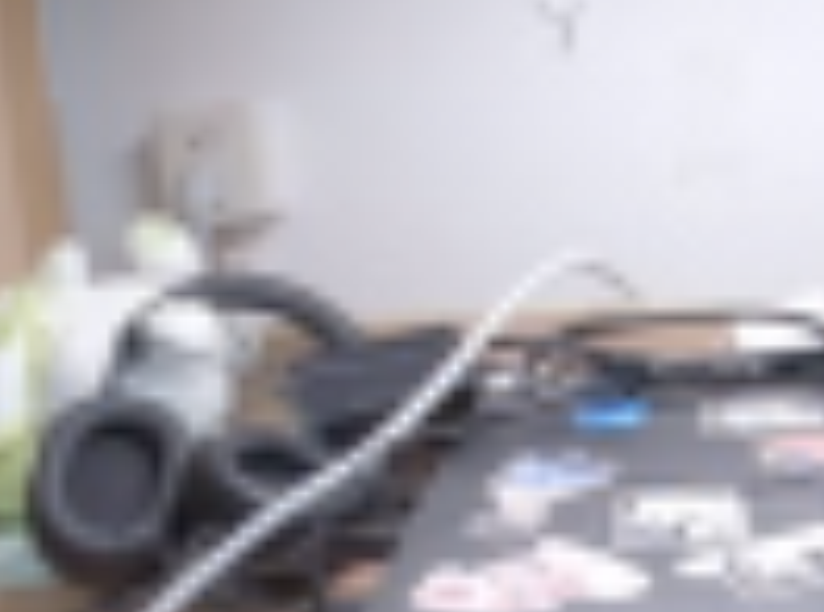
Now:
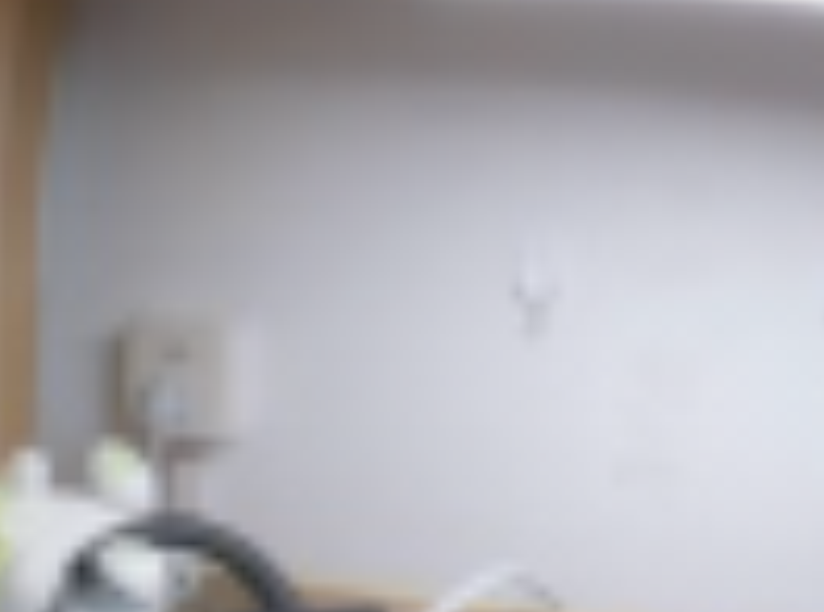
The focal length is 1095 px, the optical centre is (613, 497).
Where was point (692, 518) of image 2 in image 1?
[763, 208]
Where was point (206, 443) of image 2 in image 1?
[250, 223]
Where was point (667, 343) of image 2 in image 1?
[706, 33]
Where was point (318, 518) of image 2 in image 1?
[378, 269]
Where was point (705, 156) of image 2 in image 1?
out of view
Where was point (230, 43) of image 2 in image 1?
out of view
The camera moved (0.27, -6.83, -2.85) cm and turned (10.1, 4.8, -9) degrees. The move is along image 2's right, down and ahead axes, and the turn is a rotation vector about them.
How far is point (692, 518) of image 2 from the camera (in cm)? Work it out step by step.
In image 1: (763, 208)
Lens distortion: too large to triangulate
Estimated depth ≈ 77.4 cm
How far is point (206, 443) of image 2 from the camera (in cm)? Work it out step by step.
In image 1: (250, 223)
Lens distortion: too large to triangulate
Estimated depth ≈ 77.7 cm
